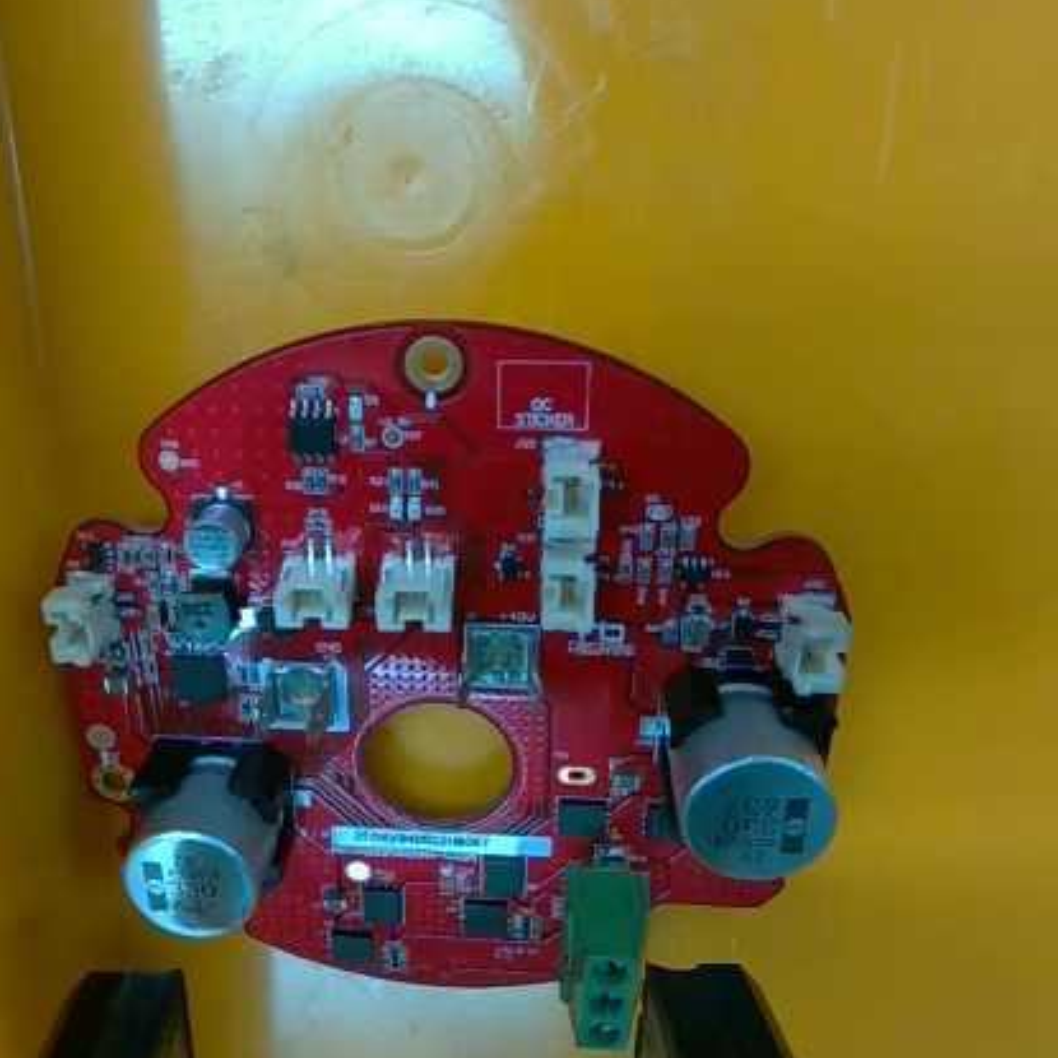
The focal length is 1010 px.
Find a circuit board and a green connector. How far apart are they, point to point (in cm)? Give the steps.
Circuit board: pixel (317, 546), depth: about 11.2 cm
Green connector: pixel (605, 921), depth: about 12.0 cm
Gap across the image: about 5.6 cm
Depth gap = 12.0 - 11.2 = 0.8 cm
Straight-line distance = sqrt(gap across the image^2 + depth gap^2) = sqrt(5.6^2 + 0.8^2) = 5.7 cm
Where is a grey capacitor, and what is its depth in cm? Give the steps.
Position in the image: (745, 791)
Edge pixels: (719, 694), (776, 876)
Apparent size = sqrt((776 - 719)^2 + (876 - 694)^2) = 191 px
Physical size: about 2.0 cm
Distance from the camera = focal length * physical size / apparent size = 1010 * 2.0 / 191 = 10.6 cm
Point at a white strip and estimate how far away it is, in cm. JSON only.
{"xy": [370, 842], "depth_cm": 12.8}
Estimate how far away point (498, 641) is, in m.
0.114
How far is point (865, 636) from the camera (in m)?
0.121
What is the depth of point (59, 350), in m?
0.122
